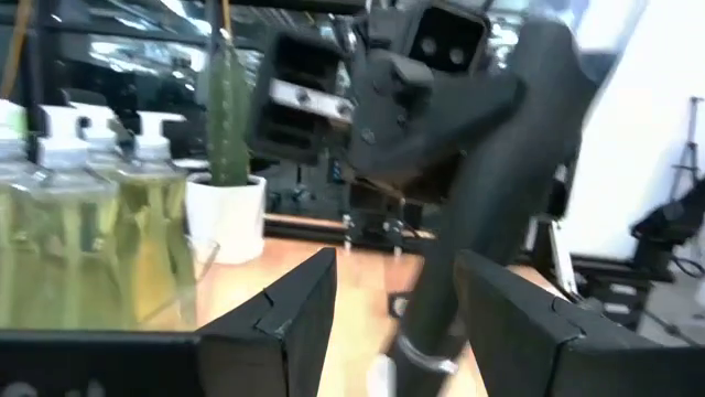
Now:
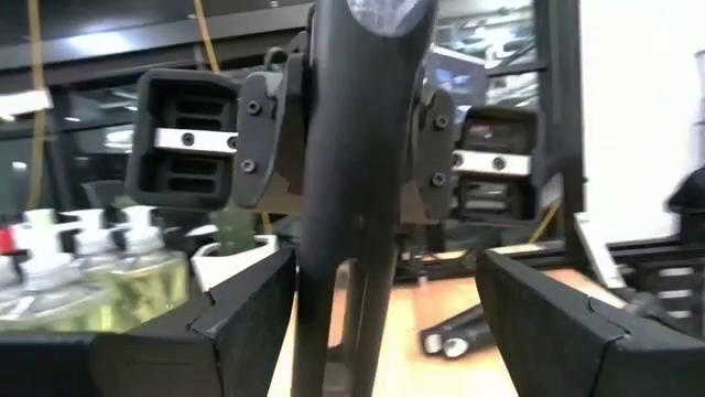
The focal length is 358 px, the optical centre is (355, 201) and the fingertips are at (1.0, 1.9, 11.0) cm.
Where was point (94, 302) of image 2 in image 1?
[104, 193]
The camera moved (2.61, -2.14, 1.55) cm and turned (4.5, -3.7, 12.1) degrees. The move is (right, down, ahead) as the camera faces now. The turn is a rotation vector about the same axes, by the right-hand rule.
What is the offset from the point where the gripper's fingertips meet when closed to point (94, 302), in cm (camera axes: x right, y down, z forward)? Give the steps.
In image 1: (104, 193)
Lens distortion: small
Corrected for the turn = (104, 193) rotated by (-4.5, 3.7, -12.1) degrees = (142, 269)
Disparity in x = 142 - 94 = 48 px
Pixels from centre = 142 - 355 = -213 px
Depth = (focal length · move right - pixels from centre · move ahead) / disparity = (358 · 2.61 - (-213) · 1.55) / 48 = (934.38 - (-330.15)) / 48 = 1264.53 / 48 = 26.3 cm
Right of the camera ≈ -19.5 cm
Down from the camera ≈ 7.5 cm
From the fingertips = (right, down, depth) - fingertips = (-19.5, 7.5, 26.3) - (1.0, 1.9, 11.0) = (-20.5, 5.6, 15.3) cm
Would the fingertips close on that exact spot? no
